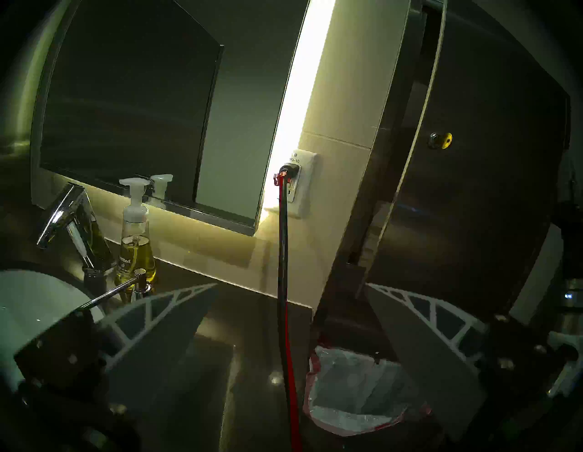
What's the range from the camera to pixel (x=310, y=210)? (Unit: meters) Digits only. 0.408
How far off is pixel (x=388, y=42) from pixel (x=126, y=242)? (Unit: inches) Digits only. 22.1
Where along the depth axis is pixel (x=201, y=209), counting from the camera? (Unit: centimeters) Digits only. 37.7
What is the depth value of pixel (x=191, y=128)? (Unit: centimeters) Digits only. 34.1
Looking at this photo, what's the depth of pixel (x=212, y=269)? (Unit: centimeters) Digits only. 47.5
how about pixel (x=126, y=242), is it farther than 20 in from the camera Nope
